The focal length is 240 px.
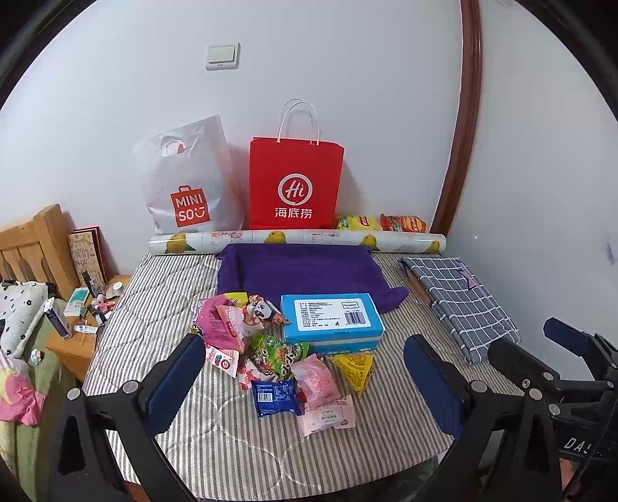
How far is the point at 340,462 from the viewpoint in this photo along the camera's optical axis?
0.222 m

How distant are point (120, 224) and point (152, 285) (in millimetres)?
378

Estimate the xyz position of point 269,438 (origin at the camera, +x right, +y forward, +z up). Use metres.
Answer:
(-0.045, 0.243, -0.217)

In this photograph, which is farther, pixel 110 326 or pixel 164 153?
pixel 164 153

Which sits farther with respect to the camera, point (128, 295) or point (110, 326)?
point (128, 295)

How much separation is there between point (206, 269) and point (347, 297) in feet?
1.066

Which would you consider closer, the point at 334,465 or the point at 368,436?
the point at 334,465

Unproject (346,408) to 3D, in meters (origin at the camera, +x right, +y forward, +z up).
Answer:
(0.056, 0.277, -0.189)

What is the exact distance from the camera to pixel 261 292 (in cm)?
46.9

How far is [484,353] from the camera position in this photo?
346 mm

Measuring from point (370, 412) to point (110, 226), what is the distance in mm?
899

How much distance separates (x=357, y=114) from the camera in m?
0.574

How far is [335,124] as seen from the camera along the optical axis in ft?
1.921

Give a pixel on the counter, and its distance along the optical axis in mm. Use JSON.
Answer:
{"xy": [386, 443], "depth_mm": 242}

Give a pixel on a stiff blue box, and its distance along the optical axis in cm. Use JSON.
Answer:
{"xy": [332, 318], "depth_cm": 35.7}

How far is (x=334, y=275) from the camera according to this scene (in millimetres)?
547

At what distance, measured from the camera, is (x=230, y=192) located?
1.780 feet

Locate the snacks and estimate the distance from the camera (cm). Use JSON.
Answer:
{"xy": [277, 359], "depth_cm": 29.0}

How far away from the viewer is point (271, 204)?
581 millimetres

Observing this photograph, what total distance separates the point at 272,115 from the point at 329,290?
1.588 feet
